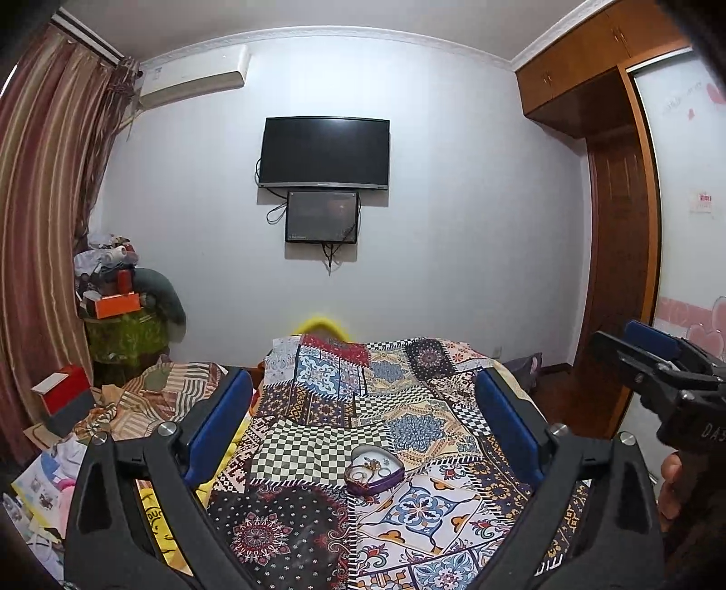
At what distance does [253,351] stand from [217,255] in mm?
640

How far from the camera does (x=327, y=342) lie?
98.2cm

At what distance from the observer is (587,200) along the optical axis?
1689 millimetres

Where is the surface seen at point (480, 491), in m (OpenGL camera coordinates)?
(0.177, -0.303, -0.317)

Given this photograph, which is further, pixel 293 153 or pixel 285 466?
pixel 293 153

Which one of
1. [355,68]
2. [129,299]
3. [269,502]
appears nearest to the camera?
[269,502]

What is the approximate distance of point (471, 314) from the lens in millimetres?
1763

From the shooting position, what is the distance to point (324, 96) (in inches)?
55.80

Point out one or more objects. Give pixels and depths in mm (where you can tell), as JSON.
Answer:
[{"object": "patchwork bedspread", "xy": [409, 409], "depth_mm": 626}, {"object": "cluttered stand", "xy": [123, 327]}, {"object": "TV", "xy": [325, 152], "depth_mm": 1425}, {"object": "heart-shaped purple jewelry box", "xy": [375, 470], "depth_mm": 408}, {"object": "wooden wardrobe", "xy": [622, 227]}]

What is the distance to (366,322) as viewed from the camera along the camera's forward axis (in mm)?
1693

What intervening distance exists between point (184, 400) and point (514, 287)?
2.022 metres

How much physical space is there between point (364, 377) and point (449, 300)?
1.047 meters

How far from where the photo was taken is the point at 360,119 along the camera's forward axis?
141.1 cm

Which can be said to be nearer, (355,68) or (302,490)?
(302,490)

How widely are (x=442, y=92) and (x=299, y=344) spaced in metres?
1.789

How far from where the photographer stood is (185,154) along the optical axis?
1374mm

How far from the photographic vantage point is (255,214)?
4.945ft

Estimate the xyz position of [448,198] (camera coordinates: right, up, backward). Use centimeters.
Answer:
(52.1, 58.4, -161.1)
